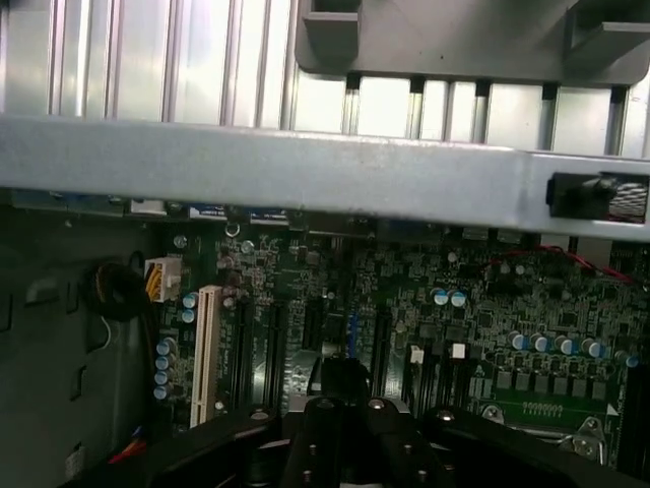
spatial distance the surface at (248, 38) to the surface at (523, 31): 17.0 cm
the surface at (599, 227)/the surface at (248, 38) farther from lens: The surface at (248, 38)
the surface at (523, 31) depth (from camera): 23.7 cm
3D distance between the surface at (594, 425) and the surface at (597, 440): 0.8 cm
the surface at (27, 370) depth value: 15.8 cm
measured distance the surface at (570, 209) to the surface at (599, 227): 0.7 cm
